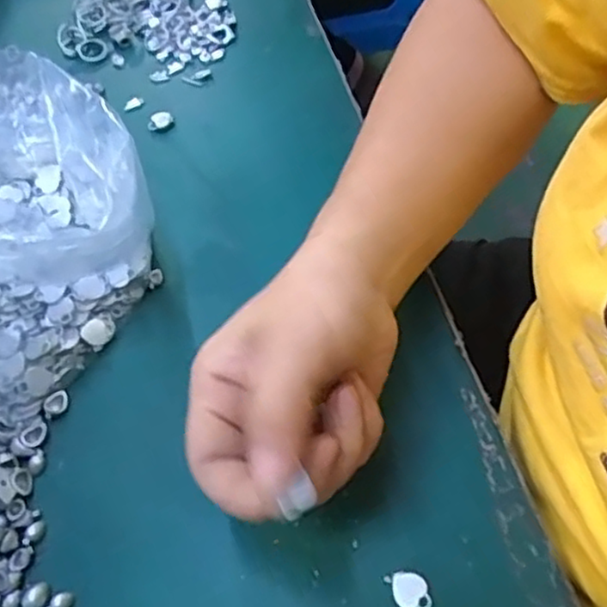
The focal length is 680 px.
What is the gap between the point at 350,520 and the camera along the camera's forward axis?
0.988ft

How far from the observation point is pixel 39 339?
34.1cm

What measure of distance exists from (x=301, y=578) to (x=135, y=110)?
30.8 cm

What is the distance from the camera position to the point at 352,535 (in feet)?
0.976

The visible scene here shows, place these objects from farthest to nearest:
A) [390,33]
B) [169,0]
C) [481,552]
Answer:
[390,33]
[169,0]
[481,552]

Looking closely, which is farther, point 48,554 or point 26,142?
point 26,142

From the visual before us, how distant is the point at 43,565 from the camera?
0.301 meters

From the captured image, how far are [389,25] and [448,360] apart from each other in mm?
1056

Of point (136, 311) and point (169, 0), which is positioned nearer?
point (136, 311)

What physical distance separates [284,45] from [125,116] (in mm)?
120

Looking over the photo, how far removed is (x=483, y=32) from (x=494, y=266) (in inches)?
7.89

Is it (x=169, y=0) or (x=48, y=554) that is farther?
(x=169, y=0)

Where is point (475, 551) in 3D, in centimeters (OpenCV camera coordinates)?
(7.1, 10.1, 28.8)

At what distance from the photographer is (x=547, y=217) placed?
271 mm

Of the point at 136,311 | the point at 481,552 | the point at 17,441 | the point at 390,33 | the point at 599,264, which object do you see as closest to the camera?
the point at 599,264

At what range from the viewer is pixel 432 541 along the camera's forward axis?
0.958 ft

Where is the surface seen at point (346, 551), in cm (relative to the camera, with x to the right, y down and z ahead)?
(1.8, 10.4, 29.4)

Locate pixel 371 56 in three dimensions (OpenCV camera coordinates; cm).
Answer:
(12.7, -46.0, 124.6)

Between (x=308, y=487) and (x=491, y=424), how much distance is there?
0.116 metres

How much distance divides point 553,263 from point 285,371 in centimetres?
10.9

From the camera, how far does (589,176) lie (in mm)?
240

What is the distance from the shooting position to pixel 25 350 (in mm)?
337

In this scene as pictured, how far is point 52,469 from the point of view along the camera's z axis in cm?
32.6
